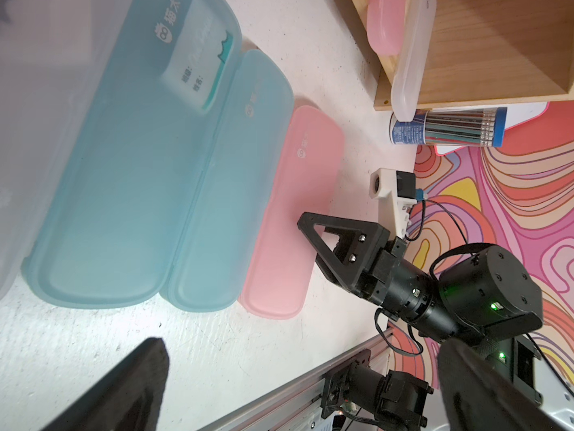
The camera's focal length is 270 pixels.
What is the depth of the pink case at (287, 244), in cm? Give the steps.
Actual size ≈ 23.6 cm
Opposite edges: (266, 317), (325, 115)
Apparent size = √((325 - 266)² + (317 - 115)²) = 210 px
Depth = focal length × actual size / apparent size = 270 × 23.6 / 210 = 30.3 cm
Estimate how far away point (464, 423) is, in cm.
8.3
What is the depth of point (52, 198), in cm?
14.3
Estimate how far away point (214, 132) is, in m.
0.22
